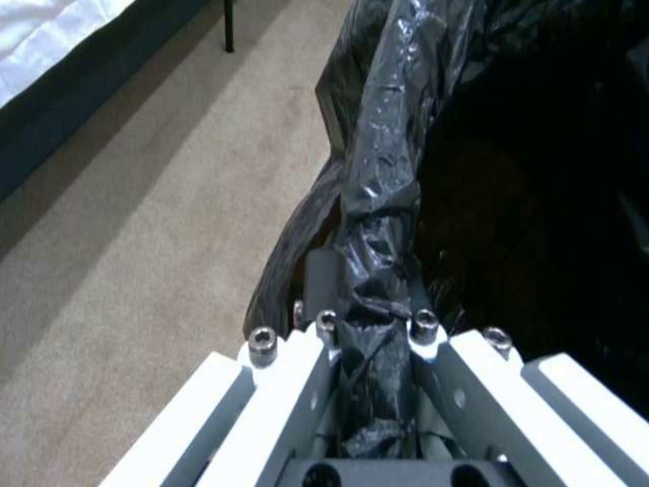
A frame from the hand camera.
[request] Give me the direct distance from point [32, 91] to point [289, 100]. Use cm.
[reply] 66 cm
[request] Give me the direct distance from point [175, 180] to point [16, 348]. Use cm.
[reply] 37 cm
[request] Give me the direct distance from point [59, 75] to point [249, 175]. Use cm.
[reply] 41 cm
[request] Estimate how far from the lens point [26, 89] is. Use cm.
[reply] 43 cm
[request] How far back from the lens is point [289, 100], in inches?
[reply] 40 in
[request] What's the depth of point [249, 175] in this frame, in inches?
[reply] 33 in
